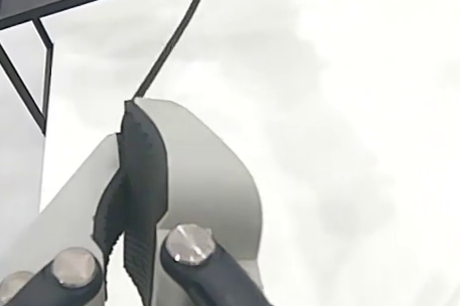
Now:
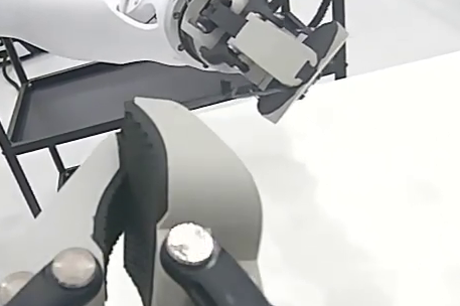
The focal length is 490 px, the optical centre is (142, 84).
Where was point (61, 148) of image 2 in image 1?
[47, 21]
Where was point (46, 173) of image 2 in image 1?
[31, 49]
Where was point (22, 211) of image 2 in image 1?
[10, 91]
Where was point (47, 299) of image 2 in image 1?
on the gripper
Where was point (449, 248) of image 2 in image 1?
out of view
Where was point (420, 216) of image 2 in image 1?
[438, 100]
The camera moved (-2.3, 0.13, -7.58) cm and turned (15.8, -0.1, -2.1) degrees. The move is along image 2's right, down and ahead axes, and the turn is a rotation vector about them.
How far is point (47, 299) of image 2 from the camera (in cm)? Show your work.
In image 1: it moves with the camera, so can't triangulate
Depth ≈ 7.8 cm
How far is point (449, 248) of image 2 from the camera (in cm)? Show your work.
In image 1: out of view, so can't triangulate
Depth ≈ 37.3 cm
